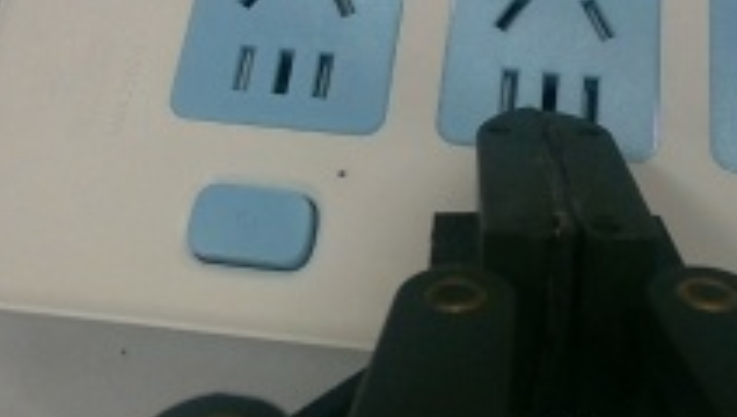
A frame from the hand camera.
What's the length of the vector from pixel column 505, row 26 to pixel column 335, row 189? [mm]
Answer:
38 mm.
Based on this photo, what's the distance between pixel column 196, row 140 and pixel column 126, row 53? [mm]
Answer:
20 mm.
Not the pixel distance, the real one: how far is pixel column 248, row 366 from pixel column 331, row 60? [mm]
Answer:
57 mm.
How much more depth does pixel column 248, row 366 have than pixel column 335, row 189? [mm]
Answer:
25 mm.
